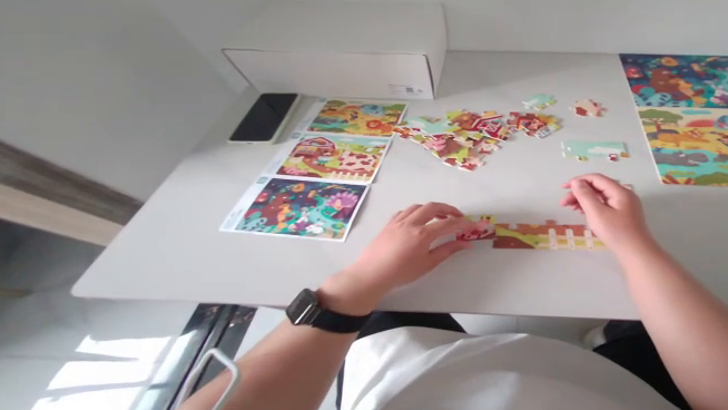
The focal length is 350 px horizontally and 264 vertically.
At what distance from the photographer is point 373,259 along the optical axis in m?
0.41

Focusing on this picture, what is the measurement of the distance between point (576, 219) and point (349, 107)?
19.52 inches

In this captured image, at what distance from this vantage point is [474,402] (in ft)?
1.09

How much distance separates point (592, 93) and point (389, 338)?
680 millimetres

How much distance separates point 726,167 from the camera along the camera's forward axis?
1.340ft

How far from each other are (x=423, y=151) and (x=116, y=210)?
64.3 cm

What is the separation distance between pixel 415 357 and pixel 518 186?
36.1 centimetres

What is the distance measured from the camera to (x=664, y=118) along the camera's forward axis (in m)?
0.49

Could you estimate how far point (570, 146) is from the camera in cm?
51.1

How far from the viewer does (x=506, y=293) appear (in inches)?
17.15

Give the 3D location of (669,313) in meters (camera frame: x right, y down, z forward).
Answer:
(0.305, 0.154, 0.297)

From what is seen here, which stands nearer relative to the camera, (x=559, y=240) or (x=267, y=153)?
(x=559, y=240)

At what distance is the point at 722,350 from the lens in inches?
10.18

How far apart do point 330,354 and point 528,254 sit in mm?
264

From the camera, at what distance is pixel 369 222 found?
538mm

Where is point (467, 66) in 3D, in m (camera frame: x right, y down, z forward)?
(0.201, -0.376, 0.666)

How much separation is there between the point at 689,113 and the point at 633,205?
1.254 ft

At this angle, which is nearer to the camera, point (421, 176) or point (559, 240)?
point (559, 240)

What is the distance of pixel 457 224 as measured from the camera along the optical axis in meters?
0.43

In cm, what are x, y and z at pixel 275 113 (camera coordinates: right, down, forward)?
(-16.8, -24.6, 78.3)
